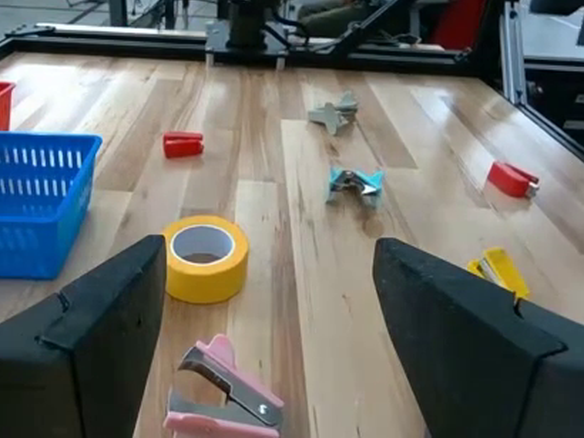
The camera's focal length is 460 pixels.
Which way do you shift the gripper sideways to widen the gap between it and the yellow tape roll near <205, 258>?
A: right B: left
A
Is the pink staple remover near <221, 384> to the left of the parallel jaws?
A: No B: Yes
B
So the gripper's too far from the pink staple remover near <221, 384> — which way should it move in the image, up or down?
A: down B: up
A
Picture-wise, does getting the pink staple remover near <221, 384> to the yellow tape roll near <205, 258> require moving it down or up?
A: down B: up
B
